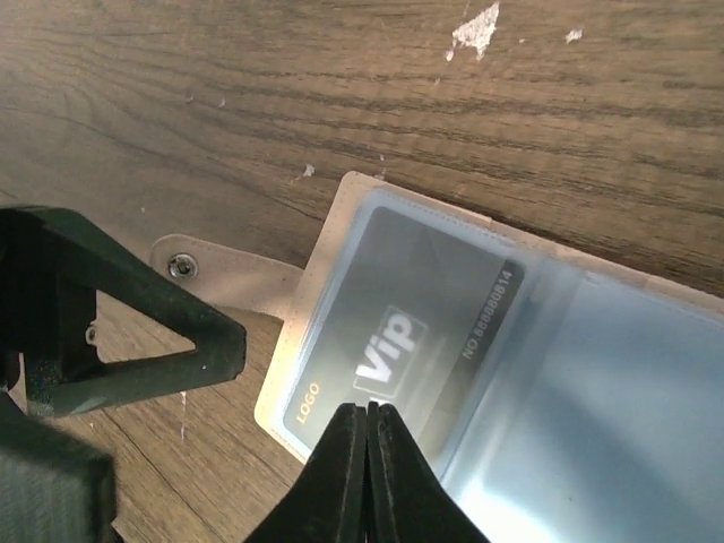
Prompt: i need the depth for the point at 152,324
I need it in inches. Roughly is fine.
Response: It's about 9in away.

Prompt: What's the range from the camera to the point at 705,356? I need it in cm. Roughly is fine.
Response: 10cm from the camera.

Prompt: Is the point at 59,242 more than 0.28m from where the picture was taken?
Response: No.

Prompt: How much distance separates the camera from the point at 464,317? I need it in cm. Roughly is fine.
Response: 13cm, roughly.

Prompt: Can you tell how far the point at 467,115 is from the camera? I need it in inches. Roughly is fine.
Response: It's 6in away.

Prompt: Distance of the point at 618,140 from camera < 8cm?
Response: No.

